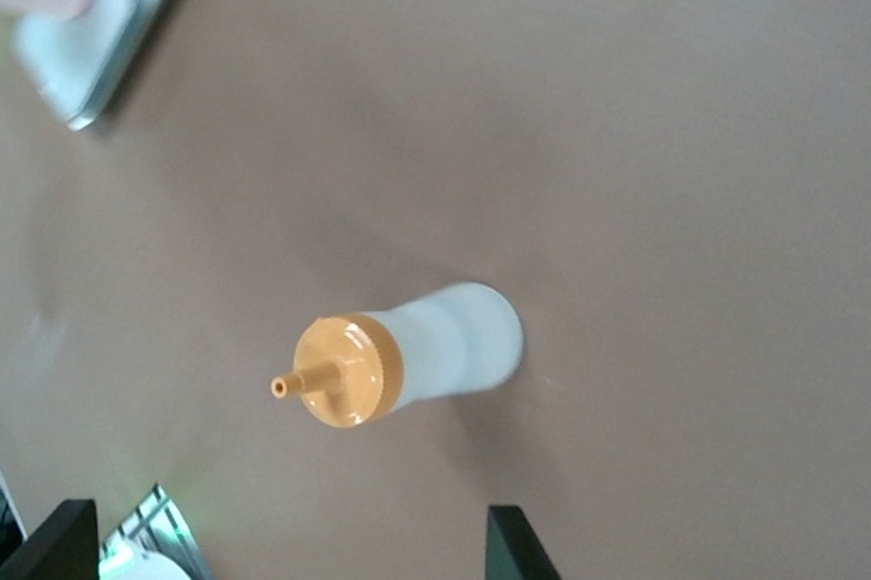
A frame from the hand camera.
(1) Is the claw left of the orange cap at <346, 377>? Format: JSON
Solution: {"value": true}
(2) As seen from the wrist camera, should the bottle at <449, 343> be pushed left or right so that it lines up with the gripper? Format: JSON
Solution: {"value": "left"}
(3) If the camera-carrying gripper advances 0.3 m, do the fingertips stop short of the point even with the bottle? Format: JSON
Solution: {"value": false}
